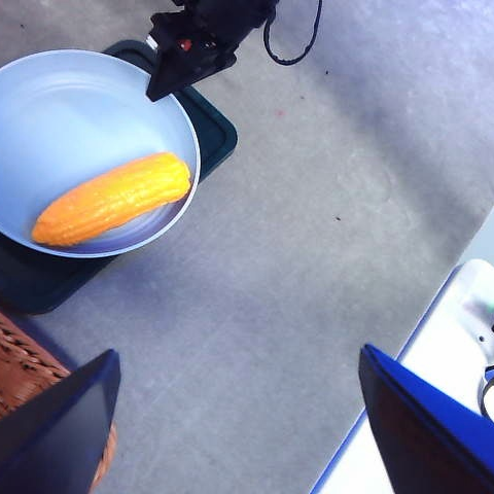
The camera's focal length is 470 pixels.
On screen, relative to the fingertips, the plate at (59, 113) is higher.
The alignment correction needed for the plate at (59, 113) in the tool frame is 17.6 centimeters to the left and 3.4 centimeters up.
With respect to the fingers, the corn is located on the left.
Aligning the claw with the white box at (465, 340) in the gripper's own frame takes 22.9 centimeters to the right and 18.7 centimeters down.
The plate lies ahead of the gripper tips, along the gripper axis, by 36.1 centimeters.
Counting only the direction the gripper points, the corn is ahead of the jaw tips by 28.0 centimeters.
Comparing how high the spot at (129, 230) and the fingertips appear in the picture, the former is higher.
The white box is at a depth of 48.2 centimeters.
